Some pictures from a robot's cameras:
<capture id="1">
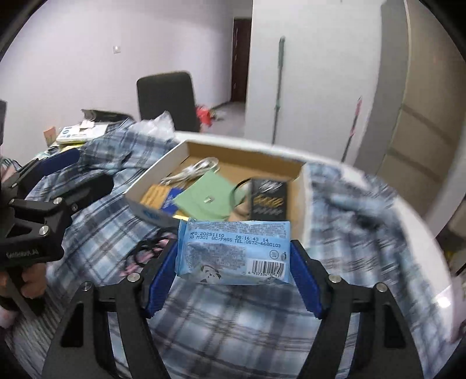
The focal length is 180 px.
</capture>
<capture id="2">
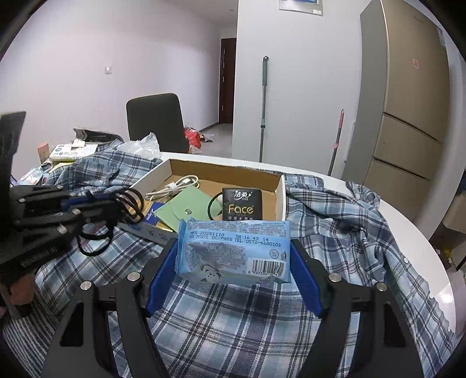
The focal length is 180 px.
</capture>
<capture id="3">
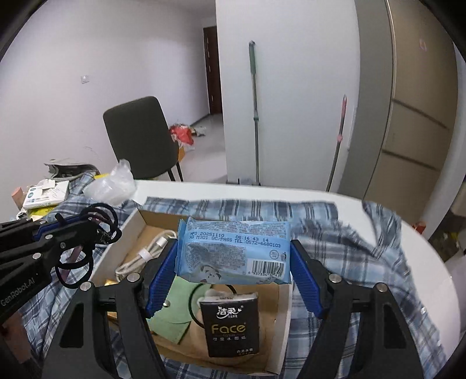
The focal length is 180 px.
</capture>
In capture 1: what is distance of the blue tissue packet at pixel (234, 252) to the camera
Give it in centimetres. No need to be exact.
It's 10 centimetres away.
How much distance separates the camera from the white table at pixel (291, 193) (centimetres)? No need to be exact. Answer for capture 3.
36 centimetres or so.
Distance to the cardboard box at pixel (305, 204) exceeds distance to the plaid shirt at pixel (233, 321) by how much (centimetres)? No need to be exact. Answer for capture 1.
By about 8 centimetres.
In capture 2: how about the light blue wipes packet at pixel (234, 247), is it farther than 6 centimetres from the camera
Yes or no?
yes
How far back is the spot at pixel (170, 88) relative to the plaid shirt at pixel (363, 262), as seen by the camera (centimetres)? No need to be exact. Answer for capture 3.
The spot at pixel (170, 88) sits 217 centimetres further back.
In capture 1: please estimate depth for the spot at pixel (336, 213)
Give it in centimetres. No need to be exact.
Roughly 26 centimetres from the viewpoint.
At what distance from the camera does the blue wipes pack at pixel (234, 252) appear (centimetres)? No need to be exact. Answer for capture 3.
I'd say 10 centimetres.
